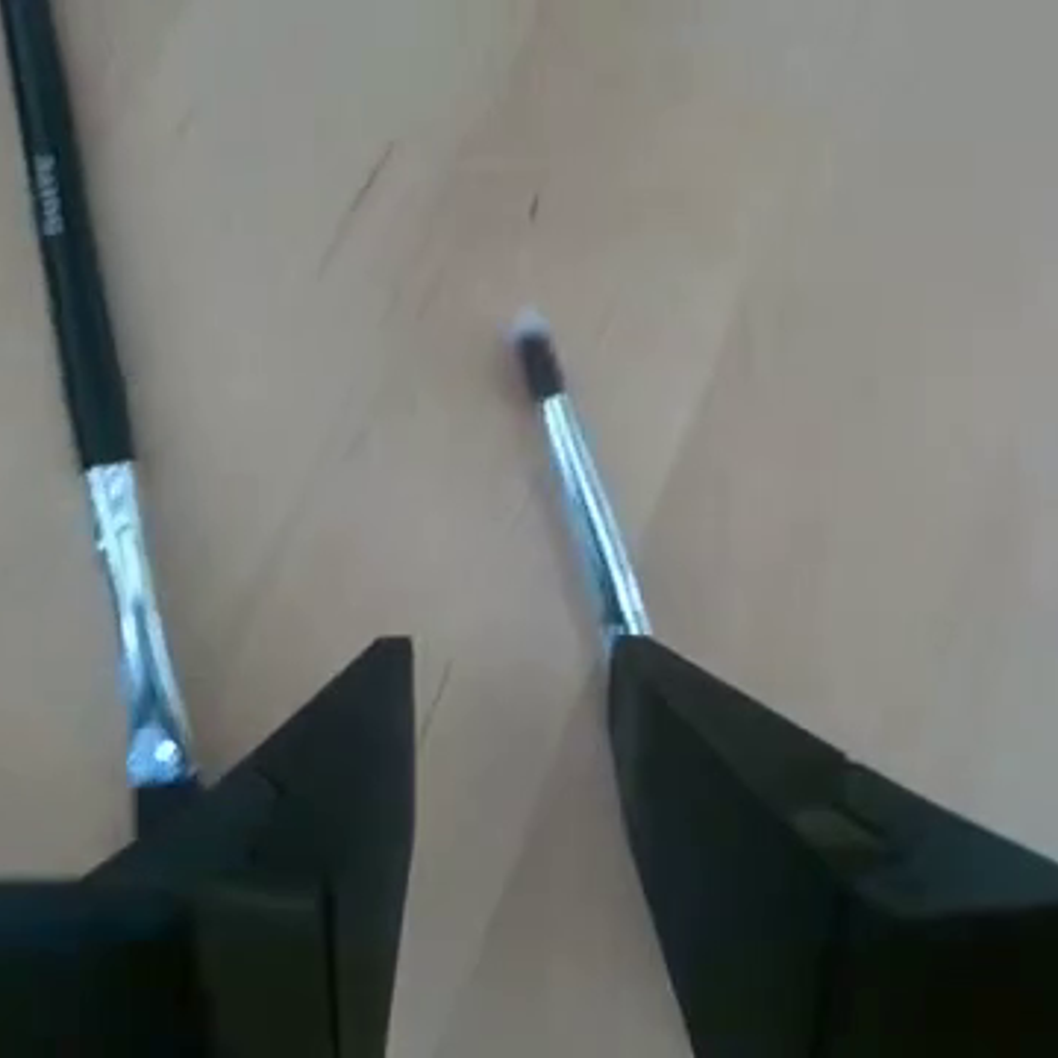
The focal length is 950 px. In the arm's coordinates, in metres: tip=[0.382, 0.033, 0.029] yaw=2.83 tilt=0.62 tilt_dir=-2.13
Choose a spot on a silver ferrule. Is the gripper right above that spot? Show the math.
Silver ferrule: at (157, 709)
Going straight down, the gripper lands at: (445, 693)
Offset right in the picture ≈ -0.040 m
Offset up in the picture ≈ -0.002 m
Picture right, in the arm's axes = (cos(yaw), sin(yaw)) = (cos(2.83), sin(2.83)) = (-0.952, 0.307)
Picture up, in the arm's axes = (-sin(yaw), cos(yaw)) = (-0.307, -0.952)
Move = offset right × picture right + offset up × picture up = -0.040 × (-0.952, 0.307) + (-0.002) × (-0.307, -0.952) = (0.039, -0.010) m
Goal = tip + move = (0.382, 0.033) + (0.039, -0.010) = (0.421, 0.023) m
Distance to move = √(0.039² + (-0.010)²) = 0.040 m
Lined up (within 0.02 m)? 0.040 ≥ 0.02, so no
